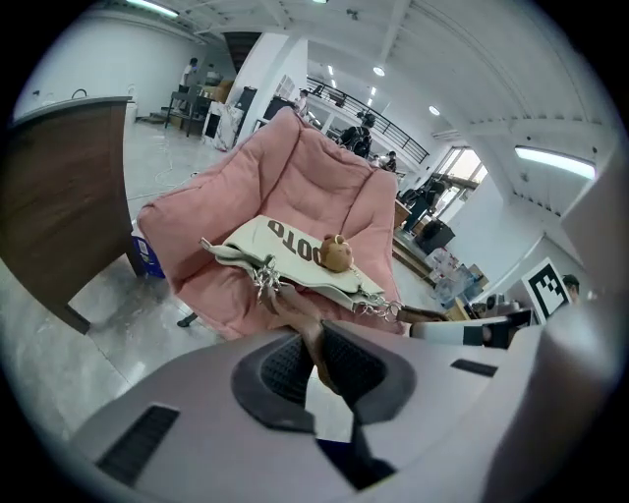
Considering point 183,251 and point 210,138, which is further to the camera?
point 210,138

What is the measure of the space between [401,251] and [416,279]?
57.5 cm

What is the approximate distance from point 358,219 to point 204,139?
125.01 inches

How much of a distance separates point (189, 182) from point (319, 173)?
0.482 metres

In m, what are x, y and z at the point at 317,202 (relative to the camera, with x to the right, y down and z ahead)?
(0.013, -0.204, 0.613)

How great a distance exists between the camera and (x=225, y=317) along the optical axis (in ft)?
0.894

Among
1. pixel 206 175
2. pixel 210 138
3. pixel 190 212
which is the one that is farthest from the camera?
pixel 210 138

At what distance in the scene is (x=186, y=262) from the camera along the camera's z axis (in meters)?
0.232

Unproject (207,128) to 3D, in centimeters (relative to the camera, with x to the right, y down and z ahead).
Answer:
(-186.9, -214.7, 180.2)

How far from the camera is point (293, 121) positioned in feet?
1.632

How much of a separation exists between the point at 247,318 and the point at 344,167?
0.649m

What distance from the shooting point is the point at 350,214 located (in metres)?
0.620

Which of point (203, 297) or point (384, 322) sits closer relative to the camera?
point (203, 297)

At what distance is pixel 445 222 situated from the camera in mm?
3508

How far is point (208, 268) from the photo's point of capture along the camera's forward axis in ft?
0.953

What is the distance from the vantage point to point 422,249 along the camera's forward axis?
3.187 meters

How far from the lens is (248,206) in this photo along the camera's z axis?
0.427 meters
